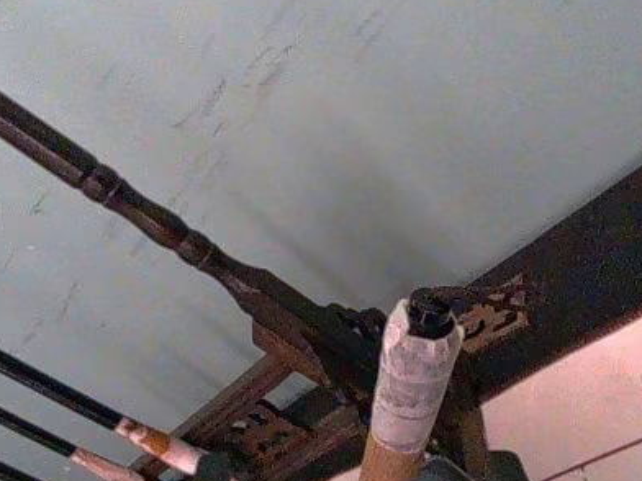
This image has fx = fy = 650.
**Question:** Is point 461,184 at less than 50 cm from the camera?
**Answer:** yep

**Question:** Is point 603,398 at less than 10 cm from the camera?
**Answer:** nope

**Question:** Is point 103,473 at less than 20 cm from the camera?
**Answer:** nope

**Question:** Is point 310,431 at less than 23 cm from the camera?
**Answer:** nope

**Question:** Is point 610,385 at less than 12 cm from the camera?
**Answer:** nope

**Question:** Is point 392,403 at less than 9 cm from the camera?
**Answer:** nope

